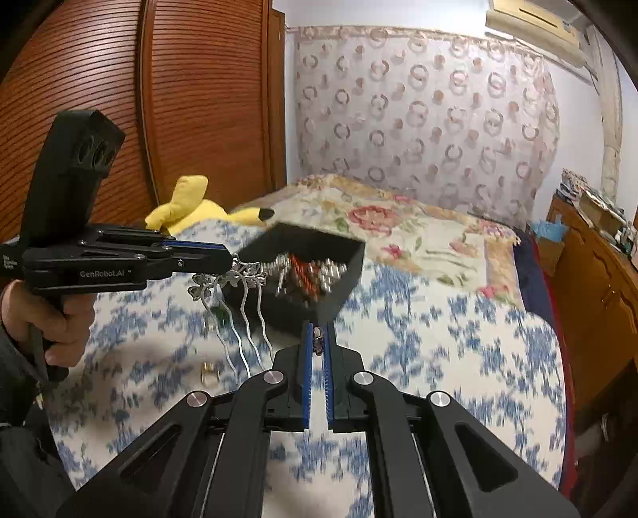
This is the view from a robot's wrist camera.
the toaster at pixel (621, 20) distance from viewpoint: Can't see any toaster
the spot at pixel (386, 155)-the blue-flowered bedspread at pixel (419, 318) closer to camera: The blue-flowered bedspread at pixel (419, 318)
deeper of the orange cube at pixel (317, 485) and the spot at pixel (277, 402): Not in this picture
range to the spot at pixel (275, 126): 1313 mm
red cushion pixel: No red cushion in view
